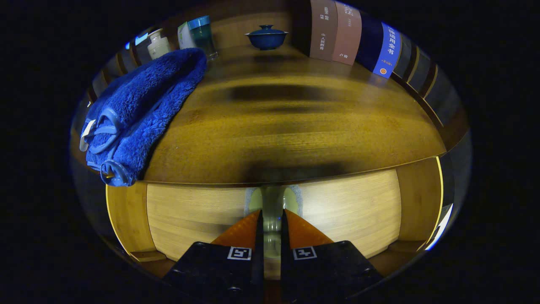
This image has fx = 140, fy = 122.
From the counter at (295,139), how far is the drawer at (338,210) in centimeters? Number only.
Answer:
6.2
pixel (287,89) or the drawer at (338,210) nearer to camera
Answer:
drawer at (338,210)
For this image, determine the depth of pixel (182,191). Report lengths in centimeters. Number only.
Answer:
8.3
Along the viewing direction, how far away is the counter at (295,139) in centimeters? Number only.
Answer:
8.2
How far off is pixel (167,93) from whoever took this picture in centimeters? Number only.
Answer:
8.3
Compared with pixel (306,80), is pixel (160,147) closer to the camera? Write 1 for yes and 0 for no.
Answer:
1
